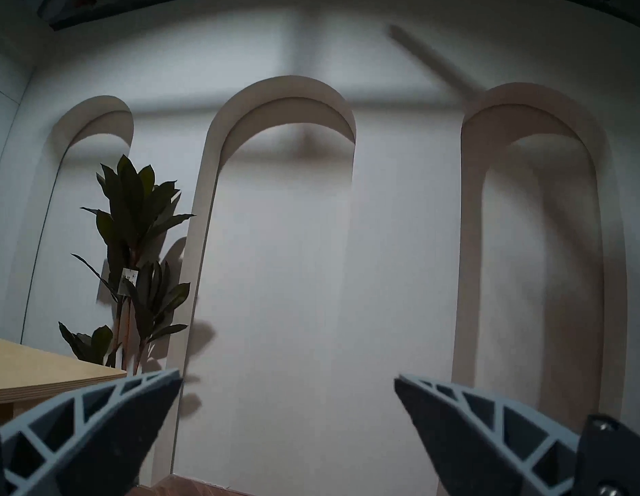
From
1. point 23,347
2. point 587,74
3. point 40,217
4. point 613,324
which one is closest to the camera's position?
point 23,347

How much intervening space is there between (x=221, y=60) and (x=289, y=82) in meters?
0.446

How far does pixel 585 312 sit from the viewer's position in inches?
58.79

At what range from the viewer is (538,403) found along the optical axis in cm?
141.4

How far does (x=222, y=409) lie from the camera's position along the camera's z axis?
5.168 feet

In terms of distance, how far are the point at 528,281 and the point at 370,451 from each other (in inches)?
42.88

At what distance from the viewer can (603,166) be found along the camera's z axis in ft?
5.196

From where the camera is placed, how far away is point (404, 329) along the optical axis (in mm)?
1392

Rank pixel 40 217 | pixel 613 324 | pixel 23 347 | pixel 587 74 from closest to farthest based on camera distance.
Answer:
pixel 23 347
pixel 613 324
pixel 587 74
pixel 40 217

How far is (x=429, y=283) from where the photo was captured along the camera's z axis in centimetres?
143.3

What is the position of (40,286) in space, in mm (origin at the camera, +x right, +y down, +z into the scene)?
(-1854, 227, 1894)

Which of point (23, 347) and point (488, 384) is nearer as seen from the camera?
point (23, 347)

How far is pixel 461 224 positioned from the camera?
168.6 centimetres

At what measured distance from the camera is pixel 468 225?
1.681 m

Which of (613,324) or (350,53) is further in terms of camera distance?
(350,53)

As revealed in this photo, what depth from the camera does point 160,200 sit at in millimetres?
1463

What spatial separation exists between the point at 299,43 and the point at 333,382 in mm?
1813

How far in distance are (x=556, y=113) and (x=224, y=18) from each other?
2.037 m

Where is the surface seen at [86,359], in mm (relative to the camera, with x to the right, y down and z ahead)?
(-1017, 474, 1262)

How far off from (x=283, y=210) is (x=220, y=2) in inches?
59.60

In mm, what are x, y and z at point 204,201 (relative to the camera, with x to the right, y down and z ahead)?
(-626, -265, 1784)

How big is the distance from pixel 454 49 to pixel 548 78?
1.700 ft
